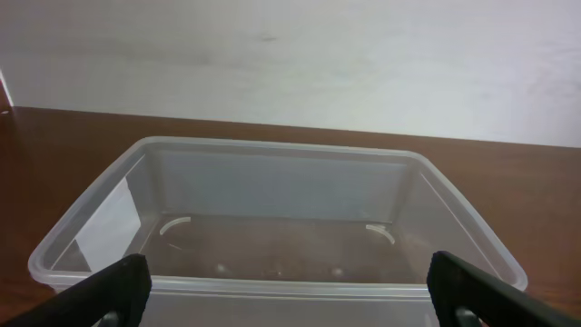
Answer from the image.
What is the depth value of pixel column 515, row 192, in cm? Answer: 47.7
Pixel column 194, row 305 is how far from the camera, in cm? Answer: 23.7
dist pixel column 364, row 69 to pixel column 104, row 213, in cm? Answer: 51.2
